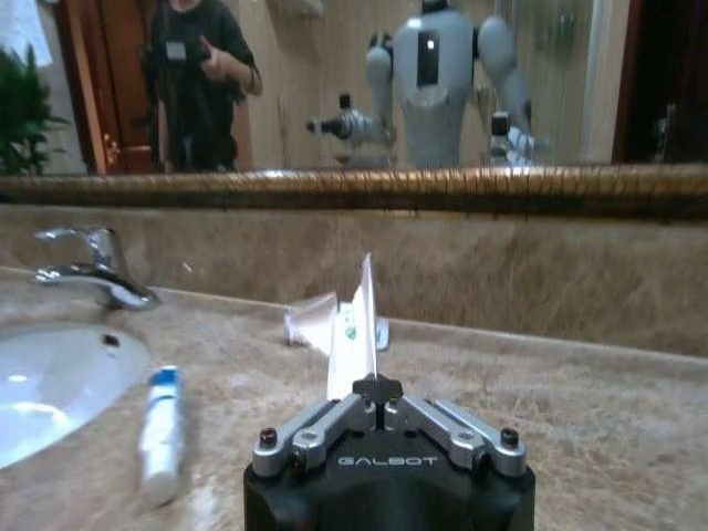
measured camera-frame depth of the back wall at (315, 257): 24 inches.
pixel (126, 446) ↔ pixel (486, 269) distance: 18 inches.
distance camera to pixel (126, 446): 15 inches.
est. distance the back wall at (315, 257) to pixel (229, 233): 7 inches.
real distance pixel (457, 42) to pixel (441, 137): 9 inches.
